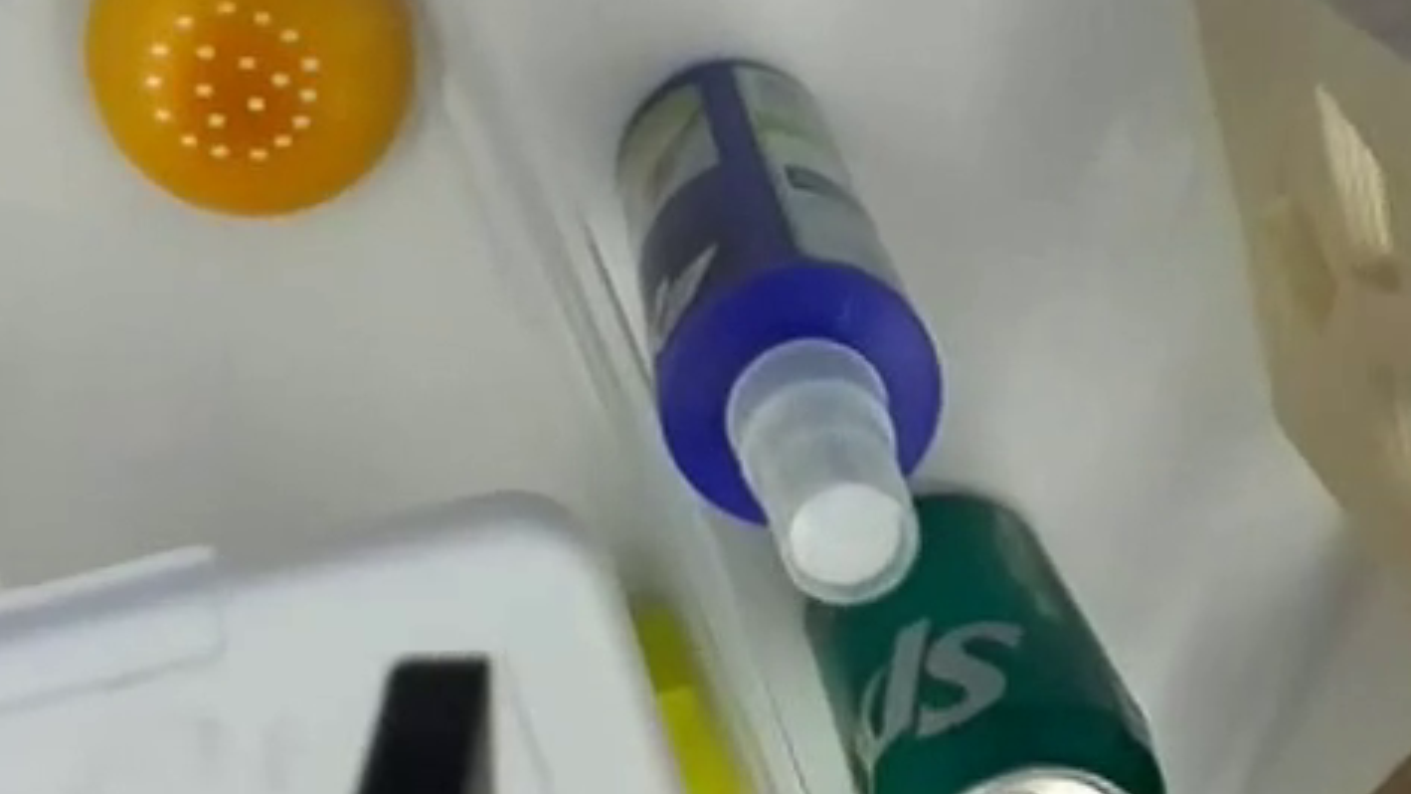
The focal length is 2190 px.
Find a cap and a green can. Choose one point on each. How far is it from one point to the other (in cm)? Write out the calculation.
Cap: at (821, 458), depth ≈ 34.7 cm
Green can: at (1000, 720), depth ≈ 45.6 cm
Offset across the image ≈ 7.0 cm
Depth offset = 45.6 − 34.7 = 10.9 cm
Total distance = √(offset across the image² + depth offset²) = √(7.0² + 10.9²) = 13.0 cm
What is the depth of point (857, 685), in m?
0.499
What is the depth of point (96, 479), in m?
0.530
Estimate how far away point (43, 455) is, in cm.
52.6
